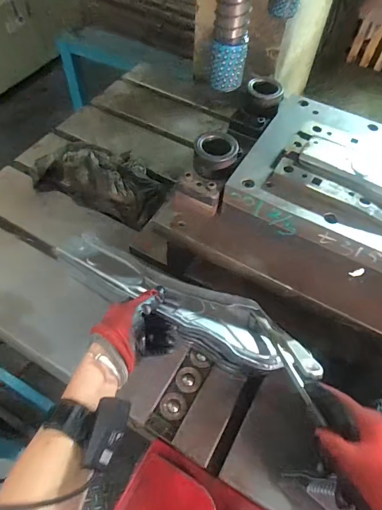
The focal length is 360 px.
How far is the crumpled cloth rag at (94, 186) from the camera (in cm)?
83.9
